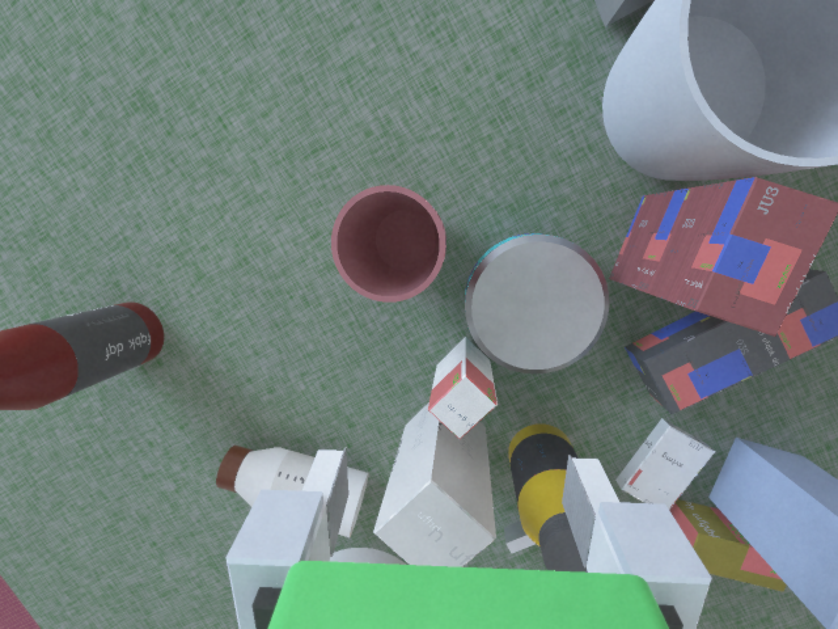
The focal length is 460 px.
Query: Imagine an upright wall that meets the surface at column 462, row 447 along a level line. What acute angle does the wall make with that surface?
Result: ~0°
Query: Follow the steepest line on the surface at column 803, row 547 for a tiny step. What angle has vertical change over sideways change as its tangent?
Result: ~90°
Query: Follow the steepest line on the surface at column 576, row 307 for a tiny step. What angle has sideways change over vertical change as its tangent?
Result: ~90°
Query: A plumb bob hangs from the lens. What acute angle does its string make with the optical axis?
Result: ~12°
